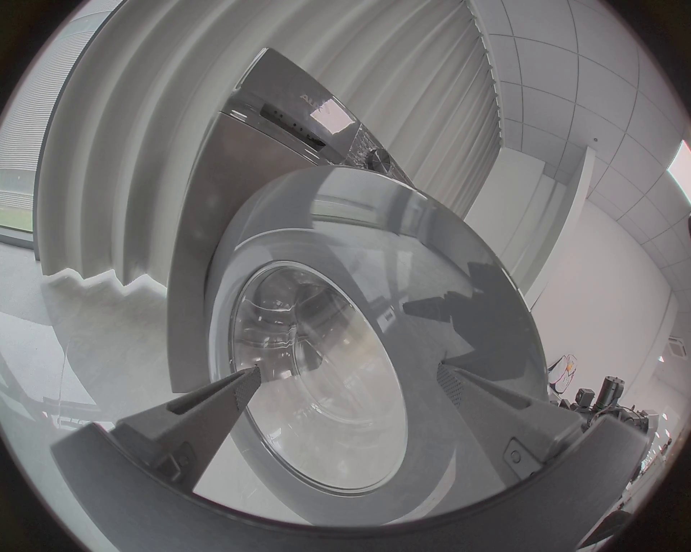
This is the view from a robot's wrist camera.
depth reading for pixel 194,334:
333 mm
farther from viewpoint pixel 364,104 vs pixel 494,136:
pixel 494,136
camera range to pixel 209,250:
274 mm
